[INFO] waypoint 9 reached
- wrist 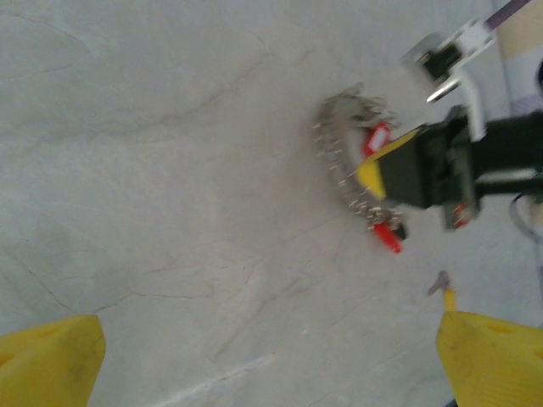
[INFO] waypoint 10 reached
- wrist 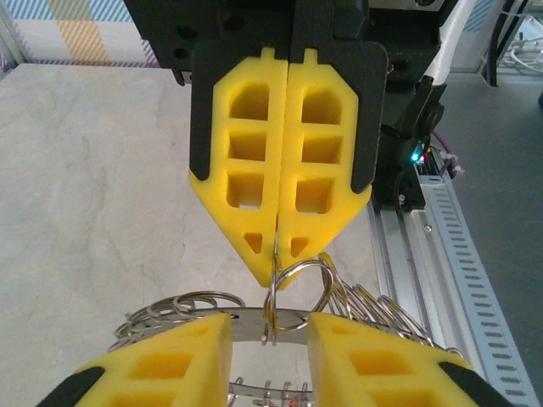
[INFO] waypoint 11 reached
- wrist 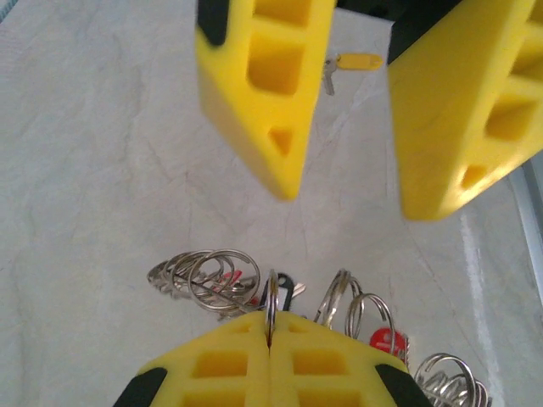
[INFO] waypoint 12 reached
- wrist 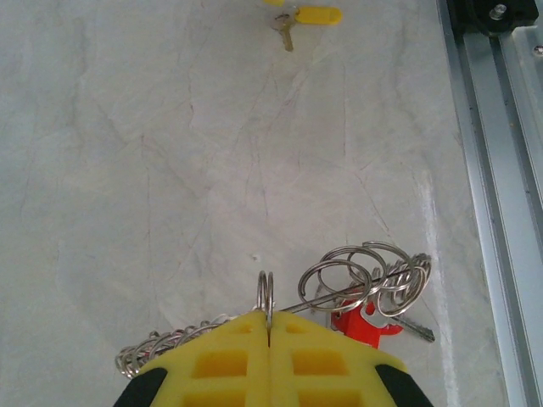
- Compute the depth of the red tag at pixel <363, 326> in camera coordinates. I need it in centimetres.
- 21.9 centimetres.
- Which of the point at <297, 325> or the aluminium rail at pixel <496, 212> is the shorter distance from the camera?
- The point at <297, 325>.
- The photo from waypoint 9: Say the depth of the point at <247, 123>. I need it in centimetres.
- 30.6 centimetres.
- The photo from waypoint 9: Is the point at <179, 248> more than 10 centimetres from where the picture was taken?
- Yes.
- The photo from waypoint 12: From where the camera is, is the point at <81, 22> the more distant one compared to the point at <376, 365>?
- Yes.
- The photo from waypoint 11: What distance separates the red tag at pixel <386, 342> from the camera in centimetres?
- 21.7 centimetres.
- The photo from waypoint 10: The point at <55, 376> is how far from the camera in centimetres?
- 31.8 centimetres.
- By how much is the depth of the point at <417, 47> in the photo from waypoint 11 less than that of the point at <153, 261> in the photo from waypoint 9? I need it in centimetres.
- 14.6 centimetres.
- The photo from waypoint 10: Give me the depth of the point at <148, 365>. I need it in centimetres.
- 7.0 centimetres.
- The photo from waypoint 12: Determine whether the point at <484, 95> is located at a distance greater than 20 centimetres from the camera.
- Yes.
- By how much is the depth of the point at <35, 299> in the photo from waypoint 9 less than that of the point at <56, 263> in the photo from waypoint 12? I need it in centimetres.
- 7.0 centimetres.
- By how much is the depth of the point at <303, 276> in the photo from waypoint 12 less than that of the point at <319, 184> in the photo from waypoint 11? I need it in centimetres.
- 5.2 centimetres.
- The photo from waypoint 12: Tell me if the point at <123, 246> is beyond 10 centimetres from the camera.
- Yes.
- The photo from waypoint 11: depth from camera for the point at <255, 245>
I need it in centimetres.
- 27.7 centimetres.
